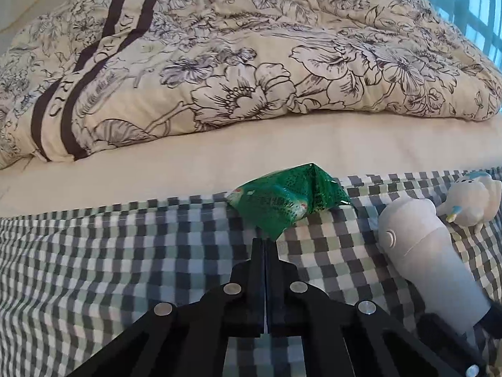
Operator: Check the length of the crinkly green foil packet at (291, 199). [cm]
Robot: 6.1 cm.
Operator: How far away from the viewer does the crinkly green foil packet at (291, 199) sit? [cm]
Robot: 12.6 cm.
